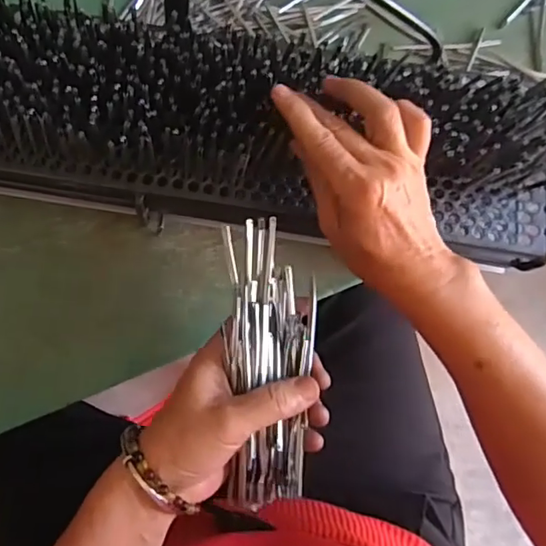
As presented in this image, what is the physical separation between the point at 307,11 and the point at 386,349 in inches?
13.47

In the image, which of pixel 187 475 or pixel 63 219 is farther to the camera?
pixel 63 219

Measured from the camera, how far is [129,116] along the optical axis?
1.105 feet

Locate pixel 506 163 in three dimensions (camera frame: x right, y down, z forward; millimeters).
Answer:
(154, -77, 381)

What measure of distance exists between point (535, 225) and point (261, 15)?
30.6cm

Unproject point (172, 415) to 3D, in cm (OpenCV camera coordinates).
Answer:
(-6.3, 8.5, 31.4)

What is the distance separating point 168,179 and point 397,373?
0.30 meters

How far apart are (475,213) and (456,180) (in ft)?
0.09

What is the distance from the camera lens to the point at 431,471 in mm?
517

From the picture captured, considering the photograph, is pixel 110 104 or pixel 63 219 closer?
pixel 110 104

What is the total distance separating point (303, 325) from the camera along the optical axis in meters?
0.34

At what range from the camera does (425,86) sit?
38.1cm

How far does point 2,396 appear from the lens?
41.9cm

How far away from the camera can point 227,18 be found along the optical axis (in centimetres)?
49.1

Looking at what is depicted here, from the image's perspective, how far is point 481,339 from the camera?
0.33 m

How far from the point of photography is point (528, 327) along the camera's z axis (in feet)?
3.77

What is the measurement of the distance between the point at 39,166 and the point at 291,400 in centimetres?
24.6

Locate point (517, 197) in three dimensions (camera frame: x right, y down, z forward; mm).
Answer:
(178, -60, 426)

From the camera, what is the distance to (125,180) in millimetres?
367

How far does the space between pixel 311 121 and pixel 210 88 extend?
8.3cm
